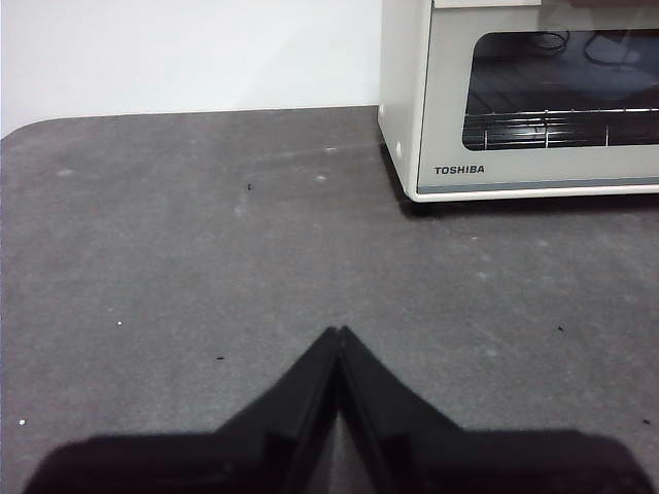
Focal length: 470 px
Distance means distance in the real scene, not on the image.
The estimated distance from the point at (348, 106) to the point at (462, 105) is 37.9 centimeters.
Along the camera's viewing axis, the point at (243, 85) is 68.6 centimeters out.
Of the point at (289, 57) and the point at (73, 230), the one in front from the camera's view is the point at (73, 230).
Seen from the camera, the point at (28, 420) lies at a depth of 25.0 centimeters.
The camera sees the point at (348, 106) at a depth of 71.0 centimeters.
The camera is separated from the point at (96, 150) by 57.6 centimeters.
